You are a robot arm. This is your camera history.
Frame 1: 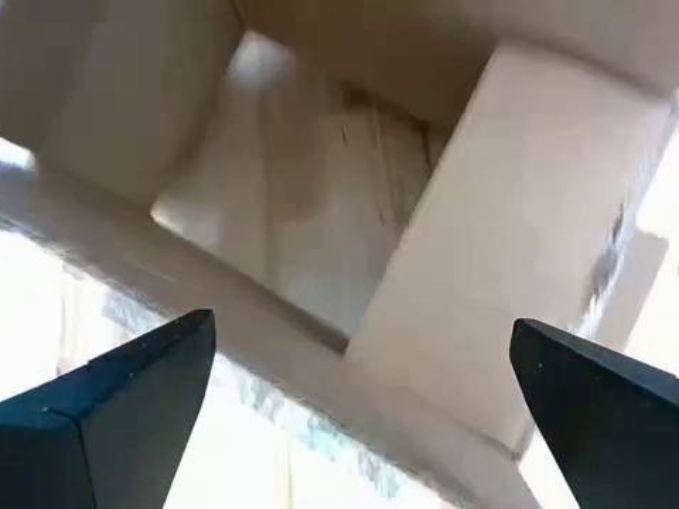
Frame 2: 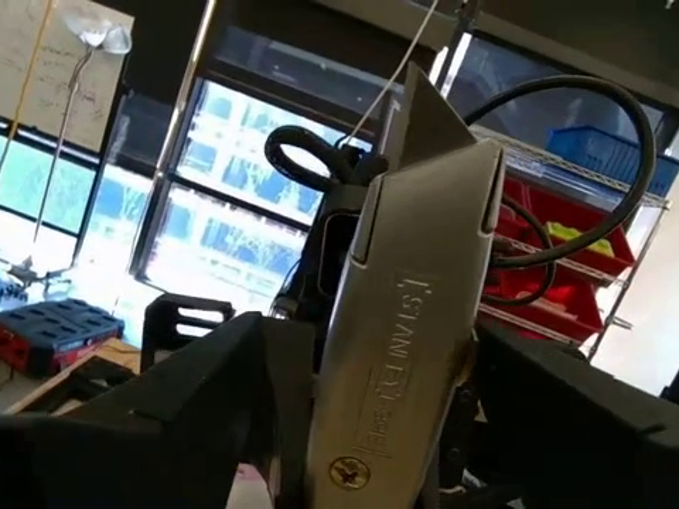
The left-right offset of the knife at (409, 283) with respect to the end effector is one centimetre to the right.
